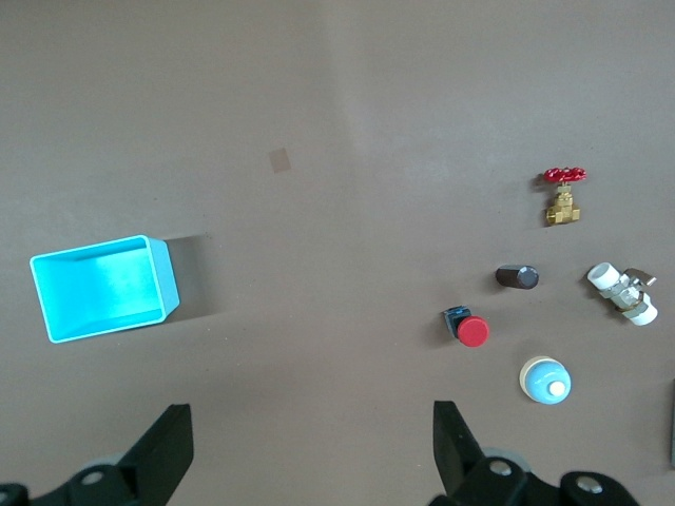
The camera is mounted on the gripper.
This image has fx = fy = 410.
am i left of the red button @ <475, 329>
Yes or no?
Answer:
Yes.
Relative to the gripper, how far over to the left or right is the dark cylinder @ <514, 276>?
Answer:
Around 9.1 inches right.
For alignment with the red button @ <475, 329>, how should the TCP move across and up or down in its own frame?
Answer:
Move 6.9 inches right and 2.2 inches down.
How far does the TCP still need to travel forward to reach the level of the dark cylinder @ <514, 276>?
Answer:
14.2 inches or so.
